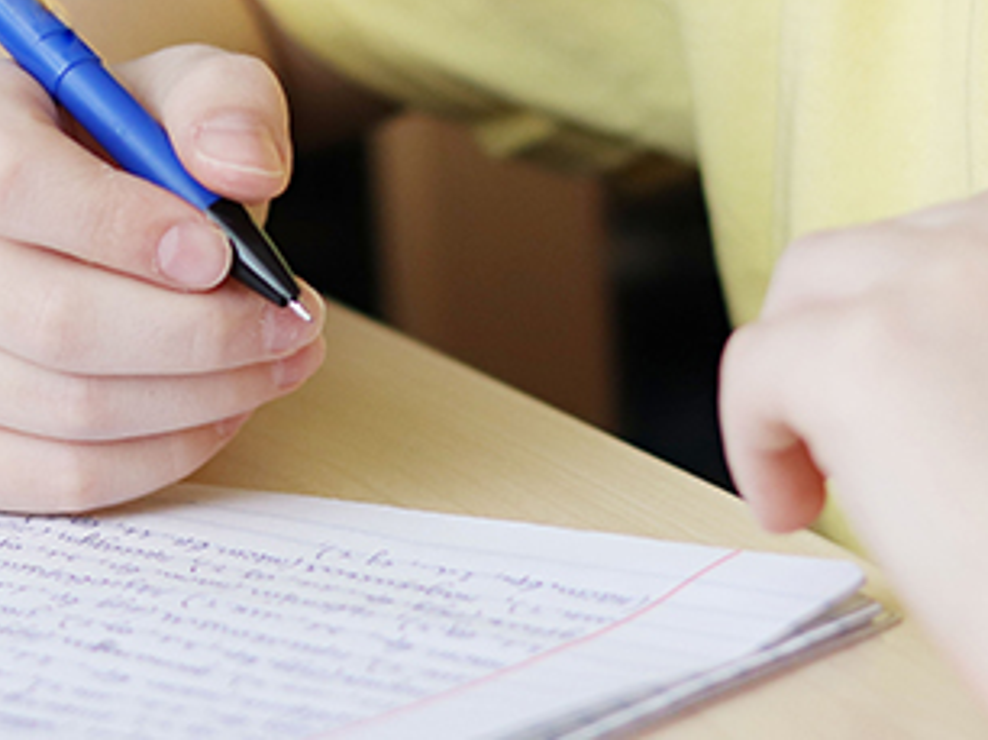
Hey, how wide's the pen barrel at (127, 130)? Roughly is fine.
1 cm.
